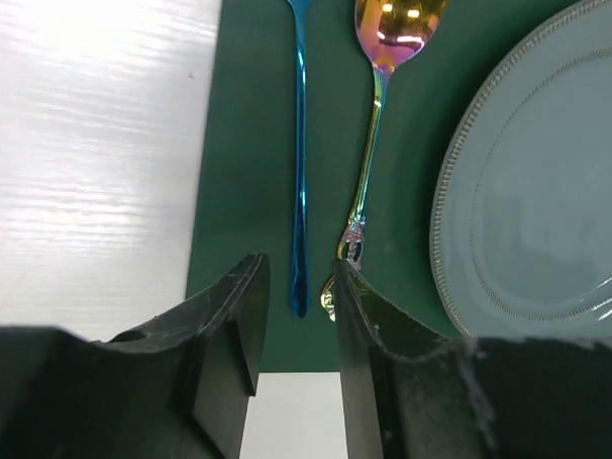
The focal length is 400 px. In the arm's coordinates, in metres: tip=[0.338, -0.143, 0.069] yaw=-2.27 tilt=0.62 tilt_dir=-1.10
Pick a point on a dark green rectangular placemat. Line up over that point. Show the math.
Dark green rectangular placemat: pixel (243, 215)
Going straight down, the gripper lands at: (275, 218)
Gap right in the picture ≈ -0.016 m
Gap up in the picture ≈ 0.002 m
Picture right, in the arm's axes = (cos(yaw), sin(yaw)) = (cos(-2.27), sin(-2.27)) = (-0.644, -0.765)
Picture up, in the arm's axes = (-sin(yaw), cos(yaw)) = (0.765, -0.644)
Move = gap right · picture right + gap up · picture up = -0.016 · (-0.644, -0.765) + 0.002 · (0.765, -0.644) = (0.012, 0.011) m
Target = tip + move = (0.338, -0.143) + (0.012, 0.011) = (0.350, -0.132) m
Length of the move = √(0.012² + 0.011²) = 0.016 m
Already lined up (within 0.02 m)? 0.016 < 0.02, so yes
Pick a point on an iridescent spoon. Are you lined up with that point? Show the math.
Iridescent spoon: pixel (399, 6)
Going straight down, the gripper lands at: (275, 218)
Gap right in the picture ≈ 0.049 m
Gap up in the picture ≈ 0.095 m
Picture right, in the arm's axes = (cos(yaw), sin(yaw)) = (cos(-2.27), sin(-2.27)) = (-0.644, -0.765)
Picture up, in the arm's axes = (-sin(yaw), cos(yaw)) = (0.765, -0.644)
Move = gap right · picture right + gap up · picture up = 0.049 · (-0.644, -0.765) + 0.095 · (0.765, -0.644) = (0.041, -0.099) m
Target = tip + move = (0.338, -0.143) + (0.041, -0.099) = (0.379, -0.242) m
Length of the move = √(0.041² + (-0.099)²) = 0.107 m
Lined up (within 0.02 m)? 0.107 ≥ 0.02, so no
